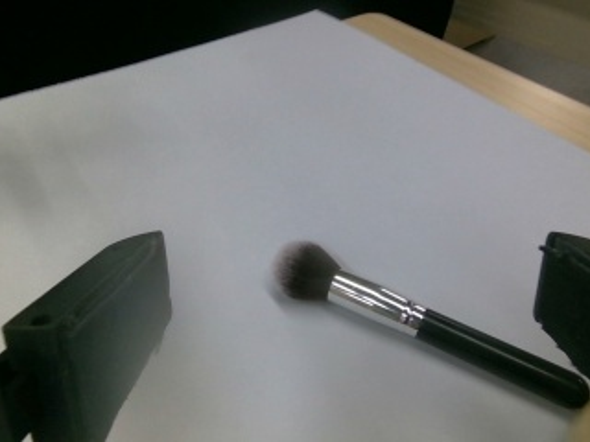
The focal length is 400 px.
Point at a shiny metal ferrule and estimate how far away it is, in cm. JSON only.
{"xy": [356, 293], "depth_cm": 21.2}
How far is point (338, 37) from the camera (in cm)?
47.5
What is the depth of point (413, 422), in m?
0.18
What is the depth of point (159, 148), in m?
0.34
